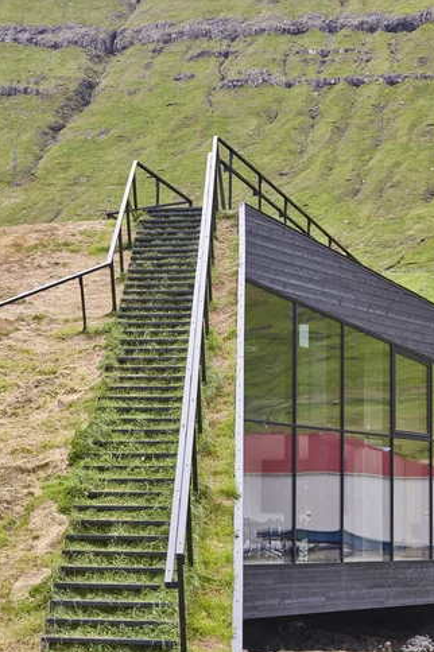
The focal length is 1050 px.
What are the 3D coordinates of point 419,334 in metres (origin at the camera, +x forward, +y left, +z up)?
(16.67, -3.23, -0.14)

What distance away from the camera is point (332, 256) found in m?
15.2

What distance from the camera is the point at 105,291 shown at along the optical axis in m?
16.7

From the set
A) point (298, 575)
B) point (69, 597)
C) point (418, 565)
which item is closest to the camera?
point (69, 597)

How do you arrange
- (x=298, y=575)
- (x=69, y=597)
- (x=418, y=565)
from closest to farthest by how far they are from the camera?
(x=69, y=597) < (x=298, y=575) < (x=418, y=565)

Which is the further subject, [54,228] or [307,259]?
[54,228]

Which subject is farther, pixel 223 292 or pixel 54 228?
pixel 54 228

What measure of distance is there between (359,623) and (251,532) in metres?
4.18

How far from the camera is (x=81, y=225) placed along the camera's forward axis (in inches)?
847

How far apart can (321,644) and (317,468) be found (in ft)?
8.31

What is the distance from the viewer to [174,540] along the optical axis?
320 inches

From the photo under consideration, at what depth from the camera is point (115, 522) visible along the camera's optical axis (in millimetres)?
10473

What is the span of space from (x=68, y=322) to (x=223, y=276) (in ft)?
8.03

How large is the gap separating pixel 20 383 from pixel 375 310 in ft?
17.7

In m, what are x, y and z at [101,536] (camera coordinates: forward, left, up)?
(10.27, 1.13, -2.07)

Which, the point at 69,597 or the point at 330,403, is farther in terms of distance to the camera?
the point at 330,403

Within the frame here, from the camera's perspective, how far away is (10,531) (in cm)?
1060

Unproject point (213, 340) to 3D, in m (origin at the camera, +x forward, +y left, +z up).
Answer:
(13.82, 0.04, -0.19)

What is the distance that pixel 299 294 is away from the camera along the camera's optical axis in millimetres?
14359

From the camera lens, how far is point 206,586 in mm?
9793

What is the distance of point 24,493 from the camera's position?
36.7 feet

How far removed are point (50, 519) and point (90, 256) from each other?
30.3 ft

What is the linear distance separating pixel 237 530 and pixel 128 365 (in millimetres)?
3663
